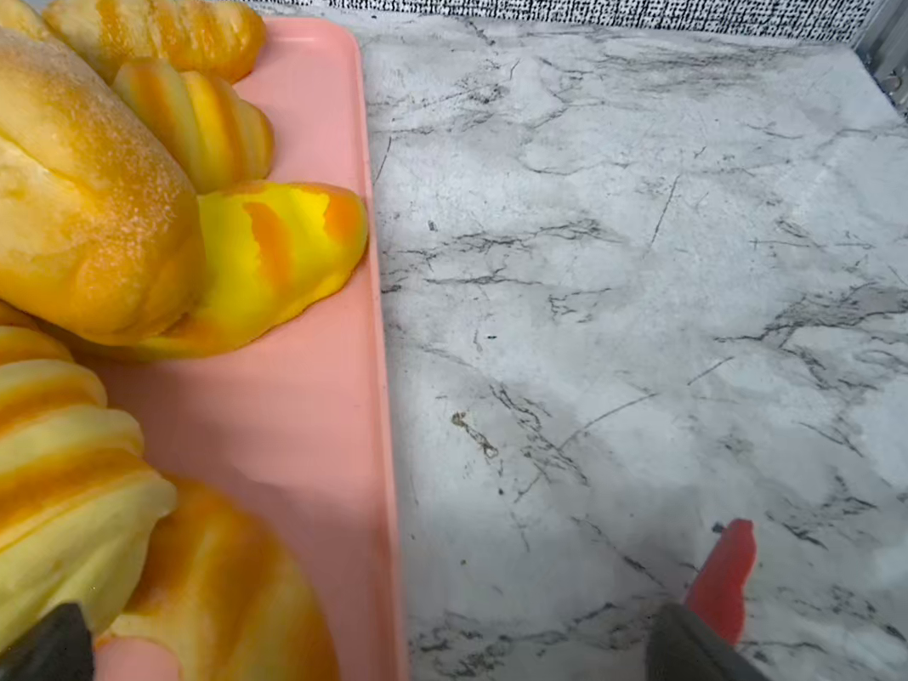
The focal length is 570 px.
| the curved bun at (x=30, y=178) left or right of hand | left |
| the pink tray at (x=268, y=419) left or right of hand | left |
| gripper-frame vertical shift to the curved bun at (x=30, y=178) | up: 2.0 inches |
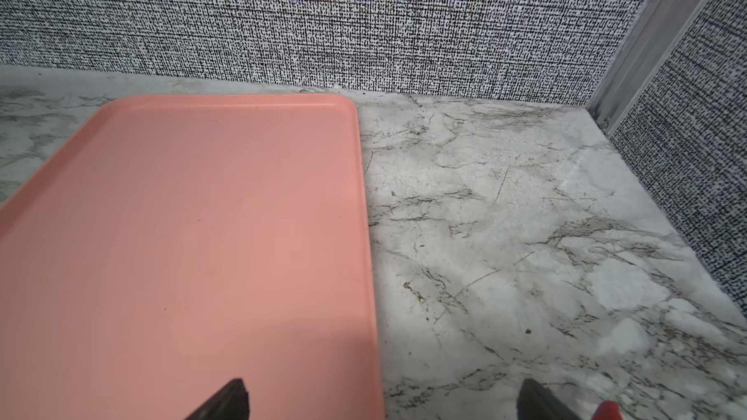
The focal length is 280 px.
| the pink tray at (x=185, y=250) left or right of hand | left |
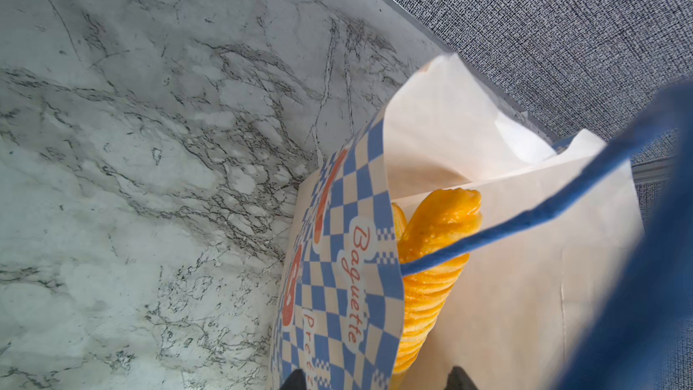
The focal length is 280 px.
| the paper bag at (x=503, y=319) left or right of hand | right |
